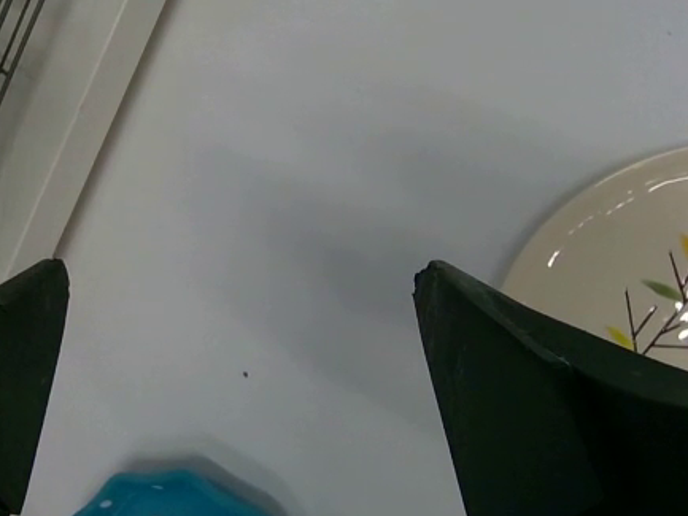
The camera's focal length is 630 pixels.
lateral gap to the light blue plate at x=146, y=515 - Left 0.059 meters.
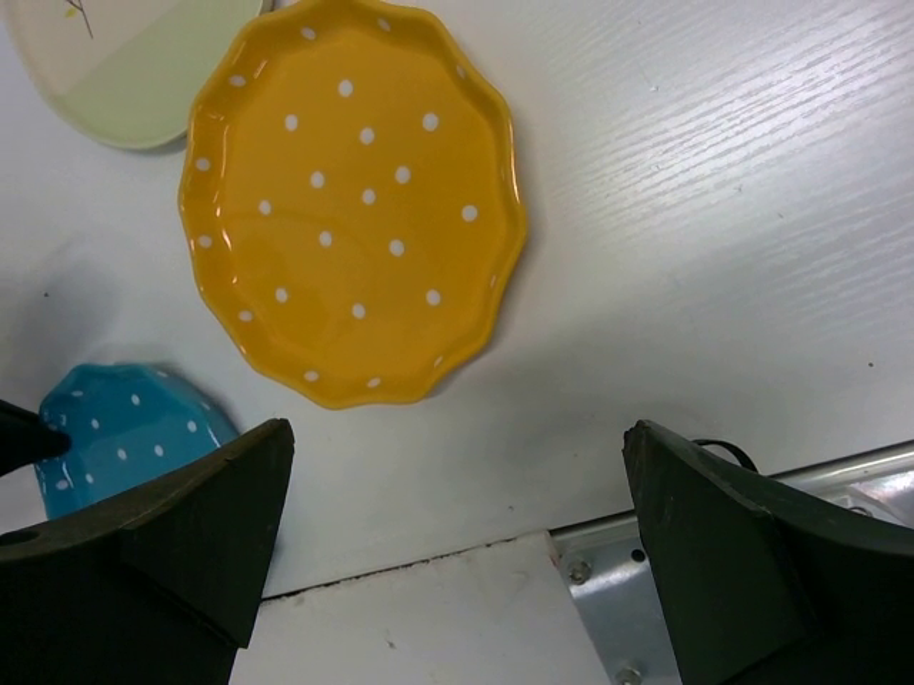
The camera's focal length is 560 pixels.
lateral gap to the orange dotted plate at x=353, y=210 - Left 0.052 meters.
